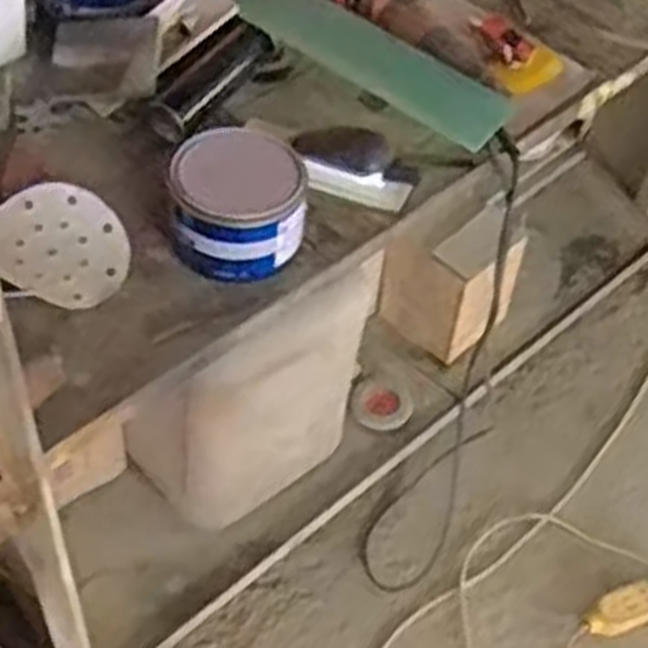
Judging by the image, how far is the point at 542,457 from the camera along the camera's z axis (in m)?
1.765

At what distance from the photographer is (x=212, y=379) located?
1.222 meters

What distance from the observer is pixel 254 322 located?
1.027m

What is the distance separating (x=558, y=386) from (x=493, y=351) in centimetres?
15.0

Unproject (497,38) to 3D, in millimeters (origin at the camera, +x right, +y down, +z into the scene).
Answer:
(207, -339, 1295)

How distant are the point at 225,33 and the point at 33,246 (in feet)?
1.112

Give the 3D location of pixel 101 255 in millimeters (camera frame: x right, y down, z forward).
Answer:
(-217, -66, 1048)

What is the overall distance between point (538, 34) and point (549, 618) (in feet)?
2.700

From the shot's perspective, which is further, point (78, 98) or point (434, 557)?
point (434, 557)

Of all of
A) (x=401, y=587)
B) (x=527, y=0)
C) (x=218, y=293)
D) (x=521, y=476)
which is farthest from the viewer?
(x=521, y=476)

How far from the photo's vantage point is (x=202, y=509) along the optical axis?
1372mm

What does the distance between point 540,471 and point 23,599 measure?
88.3 cm

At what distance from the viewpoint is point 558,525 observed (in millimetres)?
1667

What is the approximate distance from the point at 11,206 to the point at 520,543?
962mm

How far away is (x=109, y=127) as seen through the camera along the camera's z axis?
117.5cm

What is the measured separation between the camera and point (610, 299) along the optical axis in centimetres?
192.9

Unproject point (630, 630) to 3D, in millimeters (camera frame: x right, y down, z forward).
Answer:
(452, 452, 1554)

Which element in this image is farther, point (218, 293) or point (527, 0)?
point (527, 0)

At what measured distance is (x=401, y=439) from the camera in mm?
1597

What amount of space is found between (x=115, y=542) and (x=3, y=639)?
22.2 cm

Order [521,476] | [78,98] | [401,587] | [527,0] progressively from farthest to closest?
[521,476], [401,587], [527,0], [78,98]

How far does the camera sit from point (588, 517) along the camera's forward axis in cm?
171.2
